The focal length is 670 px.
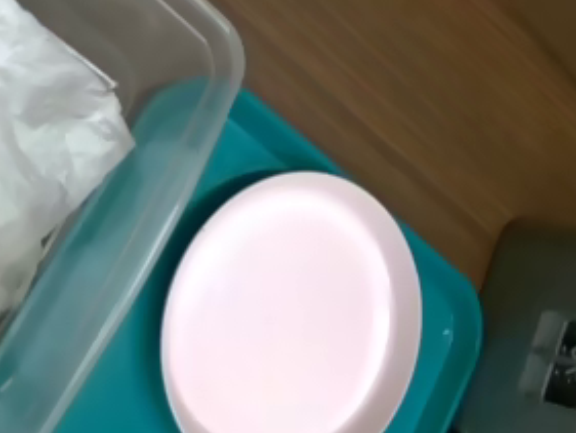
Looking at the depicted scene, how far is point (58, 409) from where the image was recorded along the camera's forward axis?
225 mm

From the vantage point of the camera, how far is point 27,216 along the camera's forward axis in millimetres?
289

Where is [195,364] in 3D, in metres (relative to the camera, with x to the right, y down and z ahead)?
(-0.053, 0.084, 0.374)

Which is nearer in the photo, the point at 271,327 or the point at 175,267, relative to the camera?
the point at 175,267

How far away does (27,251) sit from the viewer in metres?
0.295

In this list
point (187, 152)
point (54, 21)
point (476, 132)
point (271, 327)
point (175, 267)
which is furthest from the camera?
point (476, 132)

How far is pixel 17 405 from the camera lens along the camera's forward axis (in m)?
0.285

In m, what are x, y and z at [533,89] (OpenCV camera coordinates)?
(0.198, -0.102, 0.548)

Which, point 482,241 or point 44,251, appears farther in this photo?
point 482,241

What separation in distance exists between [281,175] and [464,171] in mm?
176

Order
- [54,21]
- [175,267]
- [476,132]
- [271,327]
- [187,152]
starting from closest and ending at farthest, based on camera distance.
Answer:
[187,152]
[54,21]
[175,267]
[271,327]
[476,132]

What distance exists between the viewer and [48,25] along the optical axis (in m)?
0.305

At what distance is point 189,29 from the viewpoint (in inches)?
10.39

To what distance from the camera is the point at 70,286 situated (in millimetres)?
316

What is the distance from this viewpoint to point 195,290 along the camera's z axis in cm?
37.3

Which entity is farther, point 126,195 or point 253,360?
point 253,360

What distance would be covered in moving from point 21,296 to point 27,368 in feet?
0.111

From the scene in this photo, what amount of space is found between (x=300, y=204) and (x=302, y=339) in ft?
0.279

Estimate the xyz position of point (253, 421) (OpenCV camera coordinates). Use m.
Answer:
(-0.021, 0.124, 0.396)

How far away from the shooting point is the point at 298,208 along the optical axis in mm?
409

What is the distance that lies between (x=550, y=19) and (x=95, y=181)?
39.4 cm

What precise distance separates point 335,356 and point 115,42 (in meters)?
0.236

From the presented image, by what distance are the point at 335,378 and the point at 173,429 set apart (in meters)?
0.115
